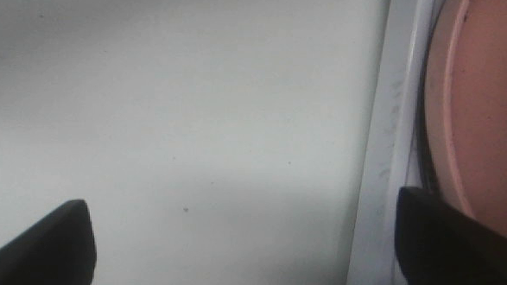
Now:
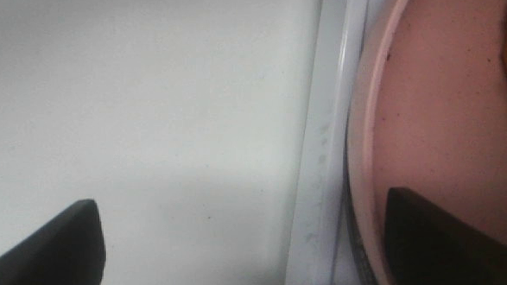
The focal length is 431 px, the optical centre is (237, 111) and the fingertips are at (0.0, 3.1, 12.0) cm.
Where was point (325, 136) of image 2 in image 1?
[398, 90]
